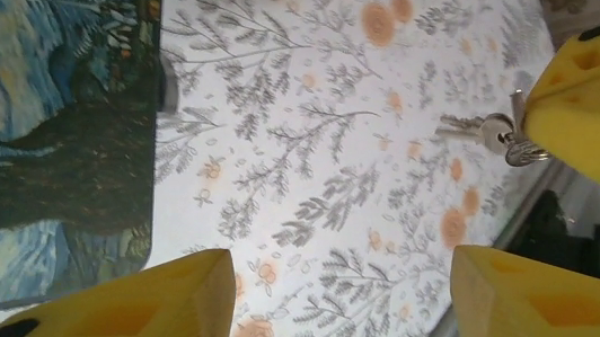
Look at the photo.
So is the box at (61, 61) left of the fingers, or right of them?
Left!

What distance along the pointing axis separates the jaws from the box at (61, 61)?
71 mm ahead.

